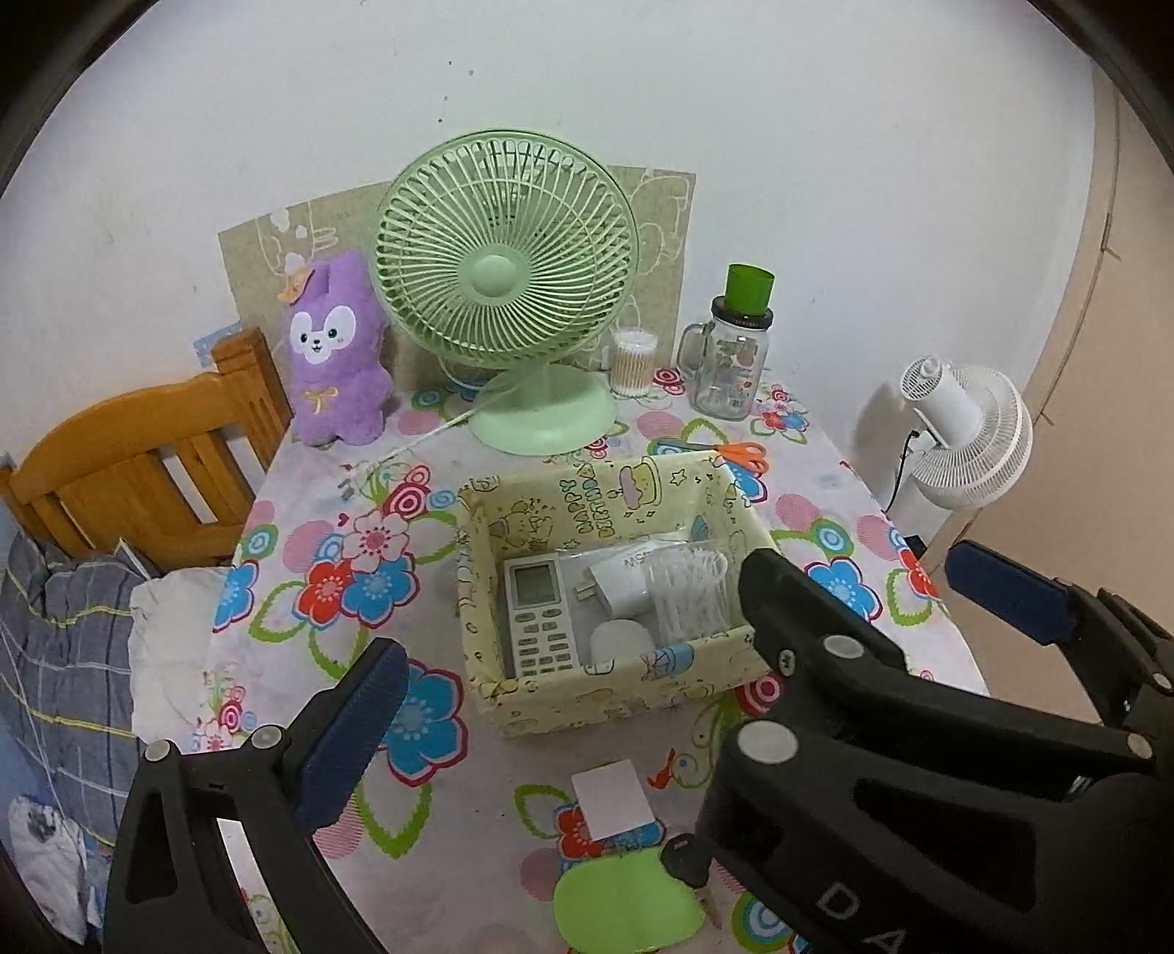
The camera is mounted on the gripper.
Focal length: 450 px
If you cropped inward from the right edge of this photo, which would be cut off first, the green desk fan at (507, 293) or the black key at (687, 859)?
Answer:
The black key
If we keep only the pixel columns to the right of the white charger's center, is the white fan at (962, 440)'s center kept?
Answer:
Yes
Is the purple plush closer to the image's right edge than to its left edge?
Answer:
No
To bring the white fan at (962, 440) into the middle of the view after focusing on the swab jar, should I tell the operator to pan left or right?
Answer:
Right
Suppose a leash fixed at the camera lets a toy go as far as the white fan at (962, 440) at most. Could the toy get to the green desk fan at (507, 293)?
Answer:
Yes
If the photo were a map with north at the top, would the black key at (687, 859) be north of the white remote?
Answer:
No
